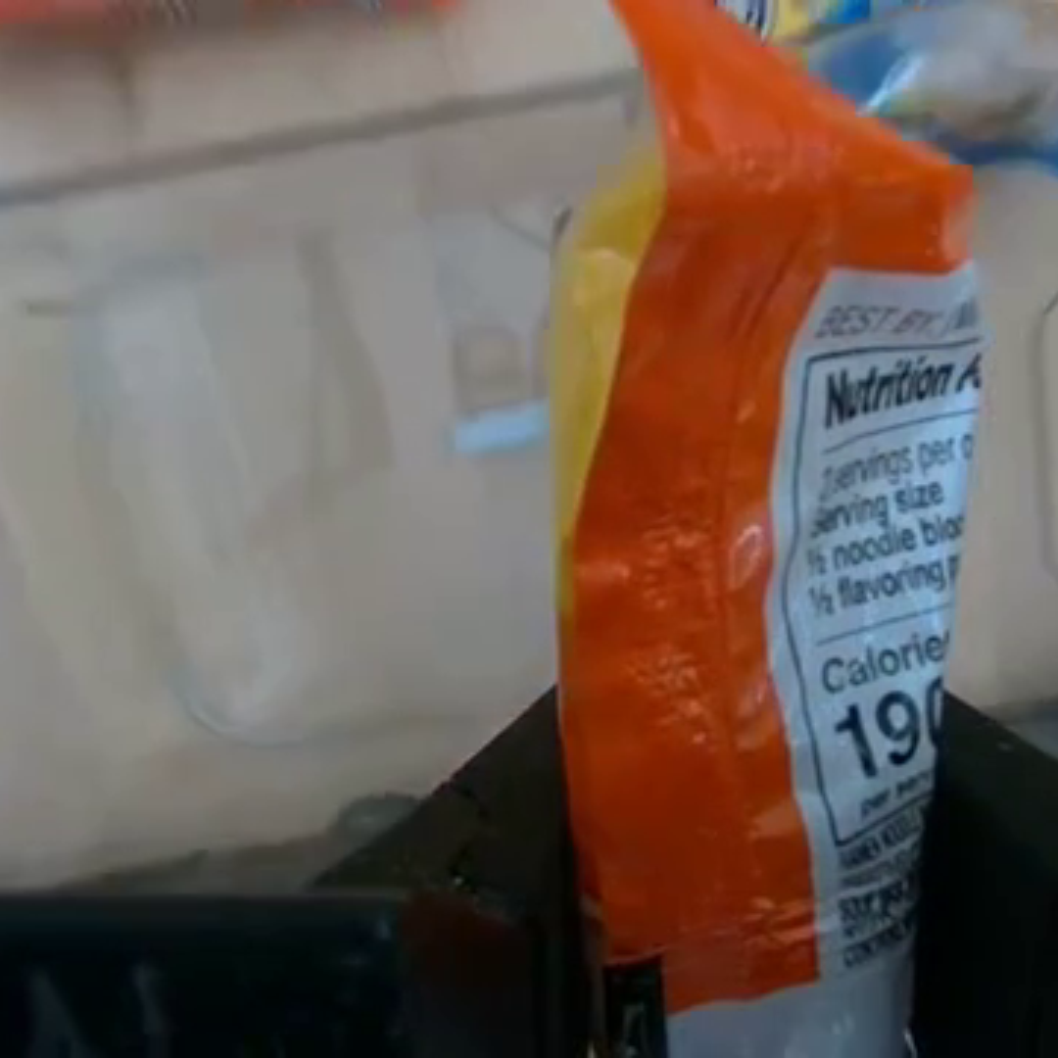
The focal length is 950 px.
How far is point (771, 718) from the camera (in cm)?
6.9
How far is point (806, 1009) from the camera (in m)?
0.073
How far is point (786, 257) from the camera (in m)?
0.066
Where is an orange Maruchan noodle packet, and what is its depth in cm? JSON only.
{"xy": [768, 336], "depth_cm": 6.7}
